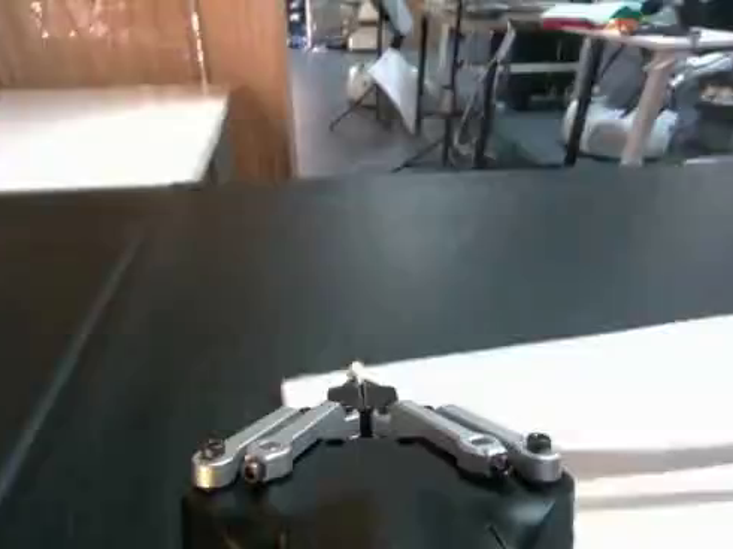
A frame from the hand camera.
Operator: Estimate depth: pixel column 671, row 117. Report lengths in cm.
Robot: 272.3 centimetres
Operator: In this image, which is closer: pixel column 0, row 218 or pixel column 123, row 357?
Robot: pixel column 123, row 357
Operator: Give me the range from the camera to pixel column 400, row 118. Report lengths in cm.
Robot: 369.6 centimetres
Operator: How far is it from pixel column 64, row 267 over to pixel column 400, row 118? Report lengths in cm.
Robot: 346.8 centimetres
Operator: Would you say pixel column 188, row 202 is behind pixel column 64, row 267, depth-wise, from the camera's view? Write 1 for yes and 0 for no.
Robot: 1
Operator: Is the gap between the camera and pixel column 562, row 126 smaller than 600 centimetres? Write 1 for yes and 0 for no.
Robot: 1
Operator: In the actual world, pixel column 123, row 357 is how far from pixel column 562, row 126? Report lengths in cm.
Robot: 349.3 centimetres
Operator: Next, the distance between pixel column 0, row 218 and pixel column 188, row 202. Report lengths in cm.
Robot: 22.1 centimetres
